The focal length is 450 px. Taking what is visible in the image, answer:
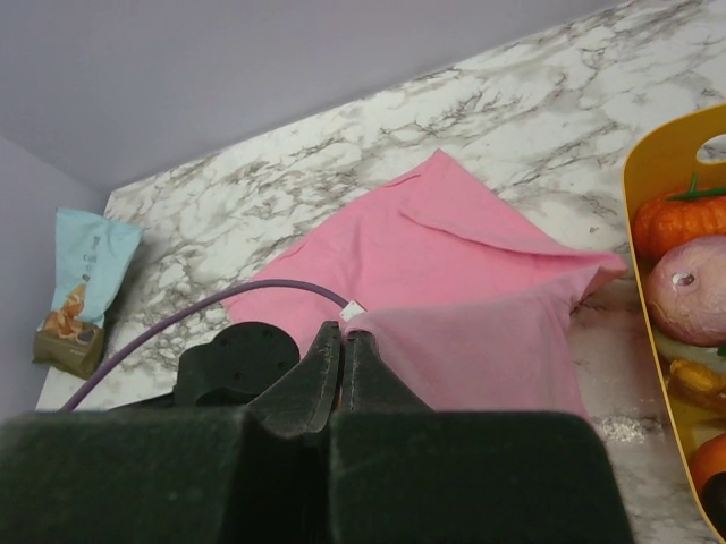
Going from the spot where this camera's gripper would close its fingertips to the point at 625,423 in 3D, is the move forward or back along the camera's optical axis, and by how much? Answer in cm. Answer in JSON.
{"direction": "forward", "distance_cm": 22.0}

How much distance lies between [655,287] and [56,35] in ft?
2.636

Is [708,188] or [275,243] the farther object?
[275,243]

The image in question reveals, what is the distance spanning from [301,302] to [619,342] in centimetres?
36.3

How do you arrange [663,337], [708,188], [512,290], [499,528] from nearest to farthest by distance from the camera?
[499,528] < [663,337] < [708,188] < [512,290]

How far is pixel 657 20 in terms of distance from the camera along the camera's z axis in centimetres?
51.8

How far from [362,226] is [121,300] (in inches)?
18.43

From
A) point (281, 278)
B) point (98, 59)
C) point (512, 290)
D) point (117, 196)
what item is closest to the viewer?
point (512, 290)

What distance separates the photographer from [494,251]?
0.488 metres

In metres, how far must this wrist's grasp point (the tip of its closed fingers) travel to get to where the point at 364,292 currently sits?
0.392

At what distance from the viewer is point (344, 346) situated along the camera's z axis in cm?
12.0

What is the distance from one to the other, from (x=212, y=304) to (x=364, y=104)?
383 mm

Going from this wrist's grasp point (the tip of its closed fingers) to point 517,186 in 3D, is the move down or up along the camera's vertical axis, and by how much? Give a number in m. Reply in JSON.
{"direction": "up", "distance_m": 0.120}

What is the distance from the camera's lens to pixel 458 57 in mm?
637

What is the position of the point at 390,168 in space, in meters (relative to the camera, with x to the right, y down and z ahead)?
(0.034, -0.145, 0.610)

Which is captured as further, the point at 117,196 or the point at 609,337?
the point at 117,196

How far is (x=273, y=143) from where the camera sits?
756 mm

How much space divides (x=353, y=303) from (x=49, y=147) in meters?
0.739

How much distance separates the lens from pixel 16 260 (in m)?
0.799

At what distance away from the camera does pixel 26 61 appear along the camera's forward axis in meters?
0.672

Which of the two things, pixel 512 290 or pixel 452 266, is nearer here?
pixel 512 290

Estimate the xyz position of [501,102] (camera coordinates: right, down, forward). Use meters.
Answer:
(0.175, -0.221, 0.570)

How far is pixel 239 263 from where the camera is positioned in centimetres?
66.7

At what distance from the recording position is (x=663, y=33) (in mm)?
506

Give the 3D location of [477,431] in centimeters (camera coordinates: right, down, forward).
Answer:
(0.8, 1.2, 3.3)

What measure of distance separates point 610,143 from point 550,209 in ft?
0.322

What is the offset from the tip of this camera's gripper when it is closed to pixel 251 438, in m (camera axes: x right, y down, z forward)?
(-0.004, -0.005, -0.110)
